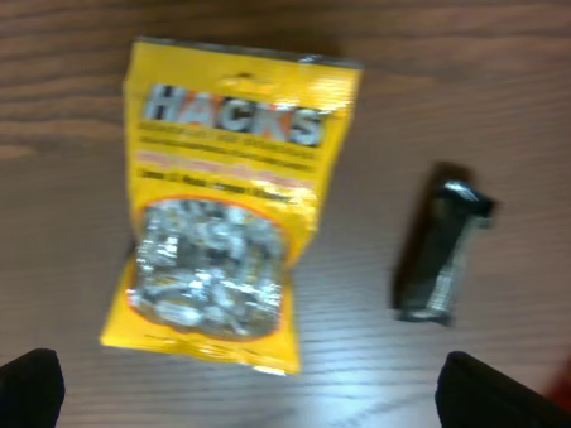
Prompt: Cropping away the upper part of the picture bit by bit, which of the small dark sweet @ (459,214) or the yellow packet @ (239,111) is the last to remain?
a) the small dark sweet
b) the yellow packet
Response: a

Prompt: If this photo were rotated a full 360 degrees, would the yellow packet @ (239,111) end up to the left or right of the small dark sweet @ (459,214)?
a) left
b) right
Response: a

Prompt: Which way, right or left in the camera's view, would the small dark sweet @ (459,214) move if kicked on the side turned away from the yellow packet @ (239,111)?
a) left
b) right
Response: a

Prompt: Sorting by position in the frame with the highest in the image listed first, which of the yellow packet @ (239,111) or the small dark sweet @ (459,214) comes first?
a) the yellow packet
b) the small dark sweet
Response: a

